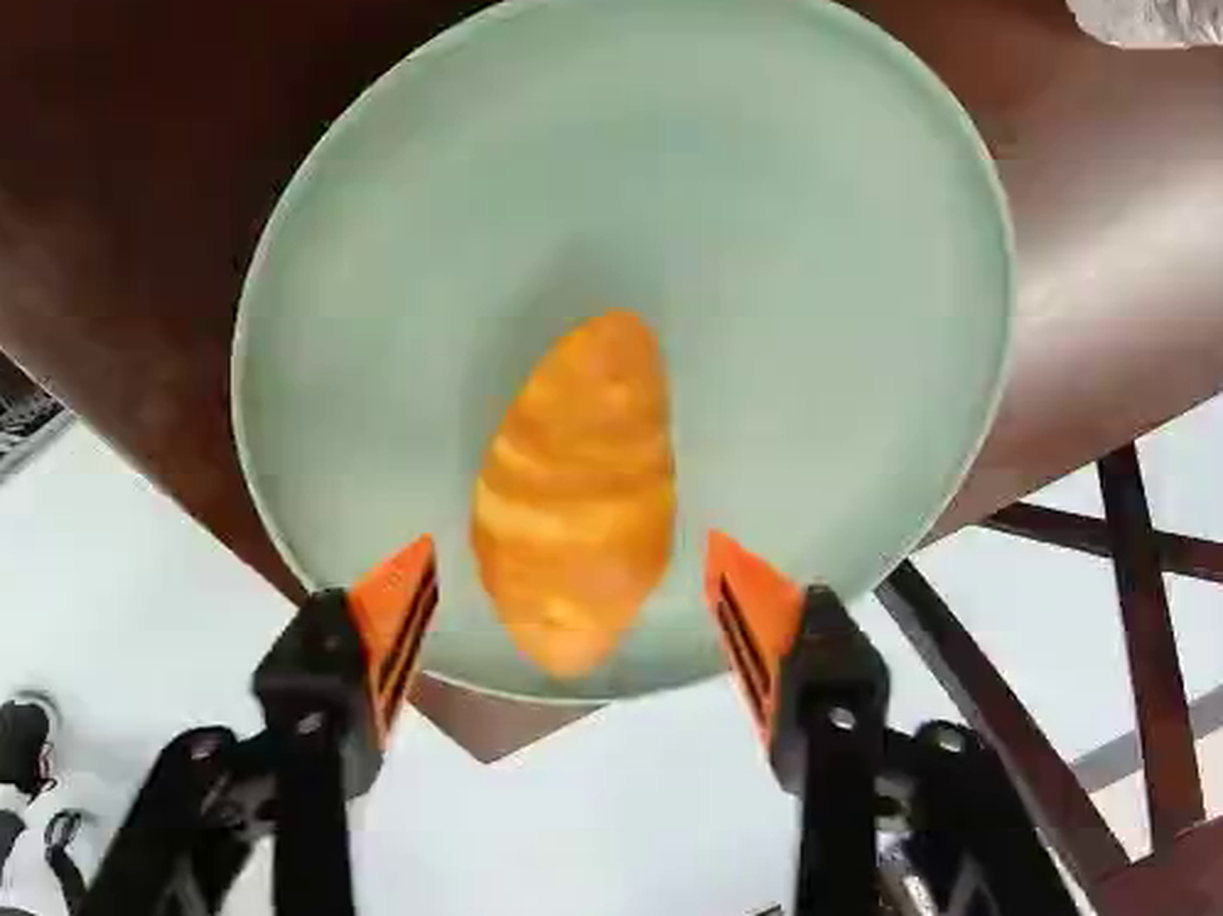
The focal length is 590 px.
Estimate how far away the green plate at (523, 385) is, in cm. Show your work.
True size ≈ 24.5 cm
Edges: (269, 528), (976, 132)
Apparent size = √((976 - 269)² + (528 - 132)²) = 810 px
Depth = focal length · true size / apparent size = 590 · 24.5 / 810 = 17.8 cm
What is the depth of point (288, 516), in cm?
19.2
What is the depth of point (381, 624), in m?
0.144
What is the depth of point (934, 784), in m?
0.107
